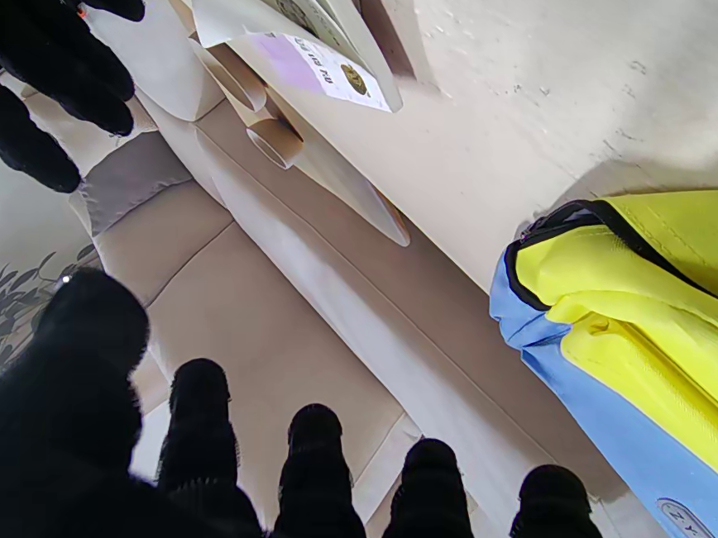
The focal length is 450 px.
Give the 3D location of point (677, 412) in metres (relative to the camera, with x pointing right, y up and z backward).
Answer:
(0.169, -0.076, -0.245)

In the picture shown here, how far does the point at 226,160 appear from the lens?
0.696 m

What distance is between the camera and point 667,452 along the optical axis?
298mm

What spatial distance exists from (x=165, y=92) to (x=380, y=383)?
58.8 centimetres

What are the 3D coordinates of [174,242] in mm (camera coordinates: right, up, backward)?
(-284, 41, -681)

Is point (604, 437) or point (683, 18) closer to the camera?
point (683, 18)

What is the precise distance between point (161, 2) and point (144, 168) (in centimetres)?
29.9

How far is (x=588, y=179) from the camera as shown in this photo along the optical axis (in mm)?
240

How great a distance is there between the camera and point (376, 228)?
61.0 centimetres

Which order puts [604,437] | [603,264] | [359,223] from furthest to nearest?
1. [359,223]
2. [604,437]
3. [603,264]

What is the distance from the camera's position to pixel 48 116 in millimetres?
802

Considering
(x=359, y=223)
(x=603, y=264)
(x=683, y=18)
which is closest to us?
(x=683, y=18)

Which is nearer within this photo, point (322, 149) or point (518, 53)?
point (518, 53)

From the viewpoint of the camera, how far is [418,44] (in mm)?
272

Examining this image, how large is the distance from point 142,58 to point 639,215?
2.700ft

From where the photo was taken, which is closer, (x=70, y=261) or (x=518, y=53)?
(x=518, y=53)

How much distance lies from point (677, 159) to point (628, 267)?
0.046 m

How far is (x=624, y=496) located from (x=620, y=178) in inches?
16.13

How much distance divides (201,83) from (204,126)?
0.256 feet

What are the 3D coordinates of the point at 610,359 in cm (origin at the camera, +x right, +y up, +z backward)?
(14.1, -5.1, -26.0)

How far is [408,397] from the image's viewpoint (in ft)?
1.728

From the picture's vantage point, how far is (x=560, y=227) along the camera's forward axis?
0.860 ft

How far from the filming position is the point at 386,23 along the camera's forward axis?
28.3 centimetres
